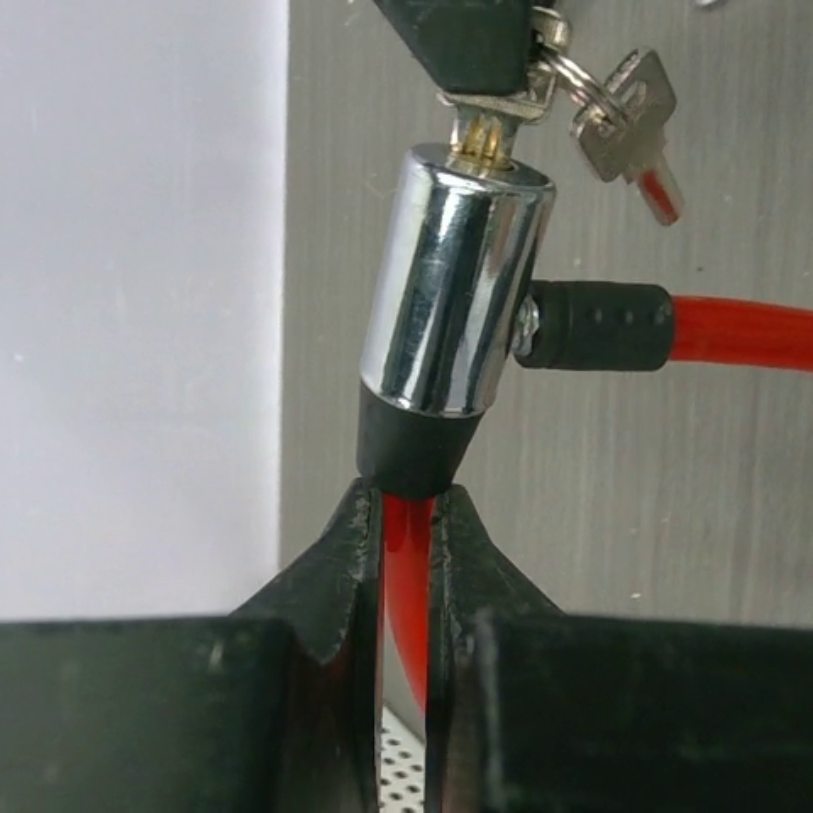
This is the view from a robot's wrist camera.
Prompt: After rotating the image 360 degrees, does the small silver key at (619, 134) appear to the left of the chrome cylinder at (468, 210)?
Response: no

Prompt: To protect a centred gripper from the small silver key at (619, 134), on which side should a bumper pad go, left or right?
Response: right

